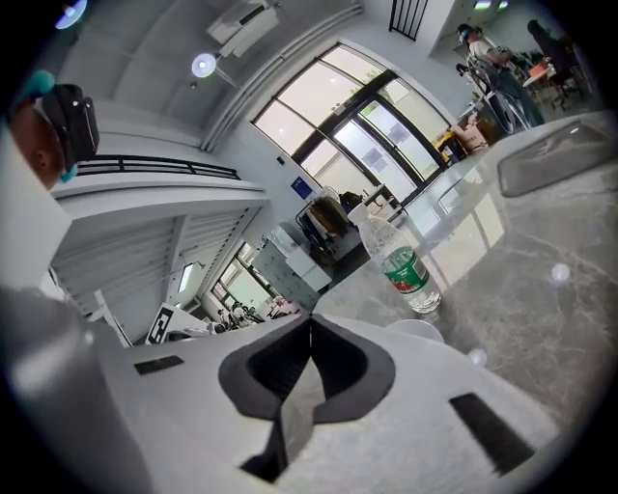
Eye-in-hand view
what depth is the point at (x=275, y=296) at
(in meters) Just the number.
4.308

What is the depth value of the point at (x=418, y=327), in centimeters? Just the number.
20.4

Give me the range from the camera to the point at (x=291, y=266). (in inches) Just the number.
124.4

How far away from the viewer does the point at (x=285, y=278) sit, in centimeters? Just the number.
346.1

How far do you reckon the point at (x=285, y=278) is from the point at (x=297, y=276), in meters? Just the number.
0.346

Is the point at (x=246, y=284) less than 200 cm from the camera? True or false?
False.

